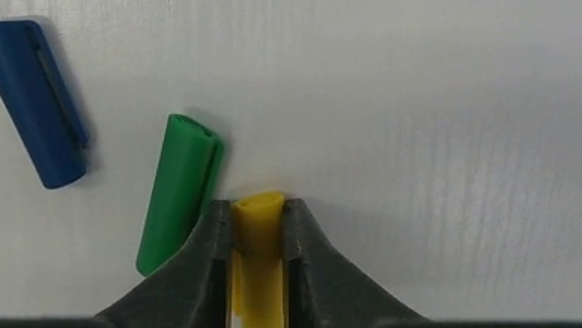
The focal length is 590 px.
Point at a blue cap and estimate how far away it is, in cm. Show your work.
Position in the image: (14, 47)
Endpoints: (0, 21), (77, 178)
Size in the image = √((77 - 0)² + (178 - 21)²) = 175 px
Physical size ≈ 3.9 cm
Depth = focal length × physical size / size in the image = 590 × 3.9 / 175 = 13.1 cm
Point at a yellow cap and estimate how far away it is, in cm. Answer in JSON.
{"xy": [257, 215], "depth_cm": 14.1}
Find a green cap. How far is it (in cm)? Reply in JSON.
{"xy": [190, 157], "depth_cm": 13.6}
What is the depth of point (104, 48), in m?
0.14
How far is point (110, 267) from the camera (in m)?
0.16
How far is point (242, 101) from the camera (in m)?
0.14
